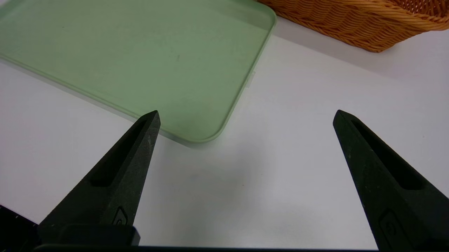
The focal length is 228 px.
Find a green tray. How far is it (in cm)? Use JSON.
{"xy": [140, 52], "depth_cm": 32.8}
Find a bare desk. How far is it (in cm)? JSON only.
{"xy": [280, 168], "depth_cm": 27.2}
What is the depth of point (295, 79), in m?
0.329
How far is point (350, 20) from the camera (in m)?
0.320
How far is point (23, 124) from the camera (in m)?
0.274
